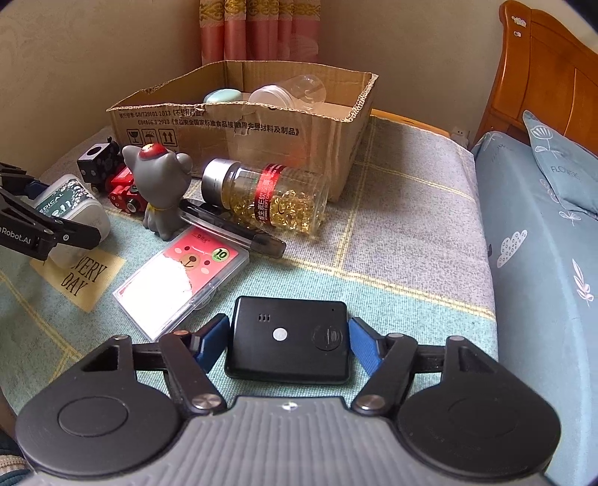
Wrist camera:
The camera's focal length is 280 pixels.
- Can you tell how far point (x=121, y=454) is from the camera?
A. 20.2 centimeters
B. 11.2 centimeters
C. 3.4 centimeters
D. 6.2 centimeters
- C. 3.4 centimeters
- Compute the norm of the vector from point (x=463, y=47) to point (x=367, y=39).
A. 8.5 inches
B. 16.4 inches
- B. 16.4 inches
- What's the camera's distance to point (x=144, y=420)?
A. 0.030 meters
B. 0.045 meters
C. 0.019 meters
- B. 0.045 meters
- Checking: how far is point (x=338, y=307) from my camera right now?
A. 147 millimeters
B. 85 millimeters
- A. 147 millimeters
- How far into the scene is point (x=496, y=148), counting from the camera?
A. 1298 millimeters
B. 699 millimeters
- B. 699 millimeters
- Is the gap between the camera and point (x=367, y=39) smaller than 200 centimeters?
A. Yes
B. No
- A. Yes
